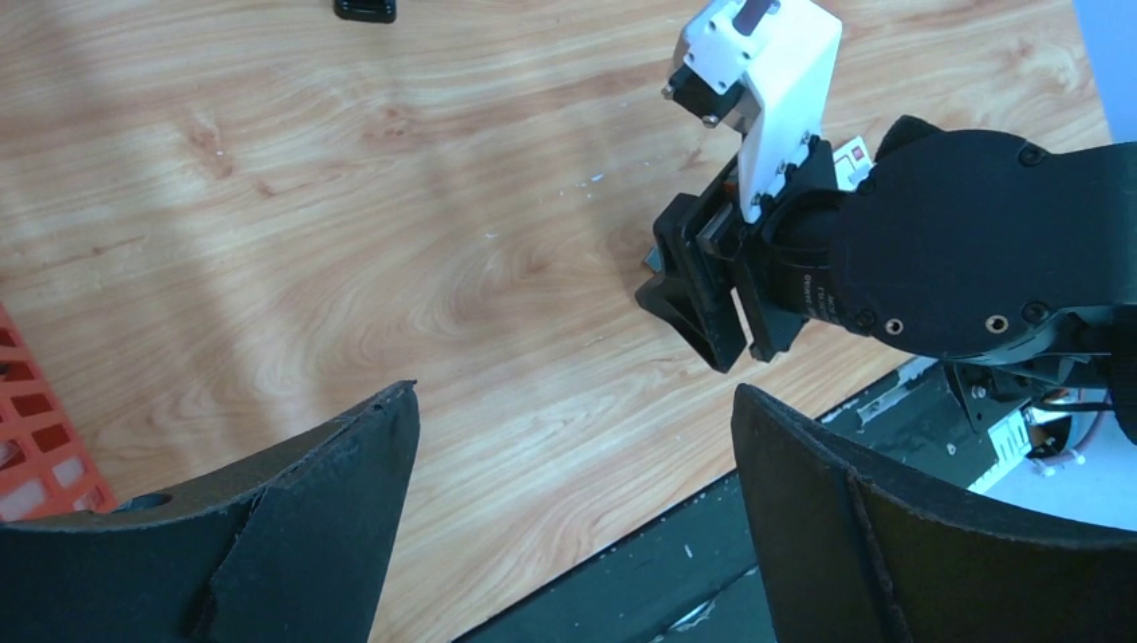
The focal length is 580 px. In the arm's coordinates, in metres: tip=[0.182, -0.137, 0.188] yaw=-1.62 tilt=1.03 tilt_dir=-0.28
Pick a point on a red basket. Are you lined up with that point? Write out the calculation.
Red basket: at (52, 485)
Where the gripper would land, going straight down: (453, 388)
Error right in the picture ~ -0.150 m
Error up in the picture ~ -0.035 m
Picture right, in the arm's axes = (cos(yaw), sin(yaw)) = (cos(-1.62), sin(-1.62)) = (-0.049, -0.999)
Picture up, in the arm's axes = (-sin(yaw), cos(yaw)) = (0.999, -0.049)
Move = error right * picture right + error up * picture up = -0.150 * (-0.049, -0.999) + (-0.035) * (0.999, -0.049) = (-0.028, 0.152) m
Goal = tip + move = (0.182, -0.137) + (-0.028, 0.152) = (0.154, 0.015) m
Length of the move = sqrt((-0.028)**2 + 0.152**2) = 0.155 m
Lined up (within 0.02 m)? 0.155 >= 0.02, so no
